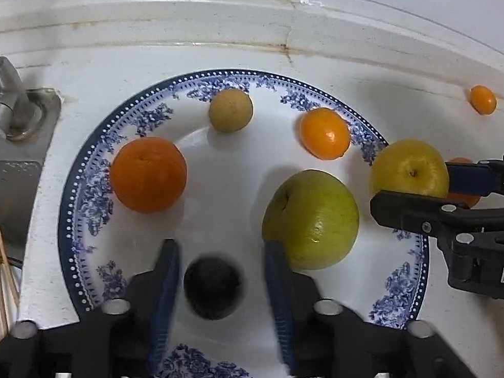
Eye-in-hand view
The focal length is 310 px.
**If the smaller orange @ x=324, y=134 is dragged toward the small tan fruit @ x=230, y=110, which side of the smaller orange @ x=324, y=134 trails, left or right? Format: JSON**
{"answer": "right"}

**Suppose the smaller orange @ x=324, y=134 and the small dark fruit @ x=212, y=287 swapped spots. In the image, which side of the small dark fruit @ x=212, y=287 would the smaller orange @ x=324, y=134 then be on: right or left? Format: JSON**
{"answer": "left"}

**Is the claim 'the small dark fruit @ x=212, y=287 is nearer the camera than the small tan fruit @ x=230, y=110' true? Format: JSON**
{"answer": "yes"}

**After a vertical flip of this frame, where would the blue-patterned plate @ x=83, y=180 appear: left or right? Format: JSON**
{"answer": "left"}

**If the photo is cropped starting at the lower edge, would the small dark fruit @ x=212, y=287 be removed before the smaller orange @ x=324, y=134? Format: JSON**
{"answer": "yes"}

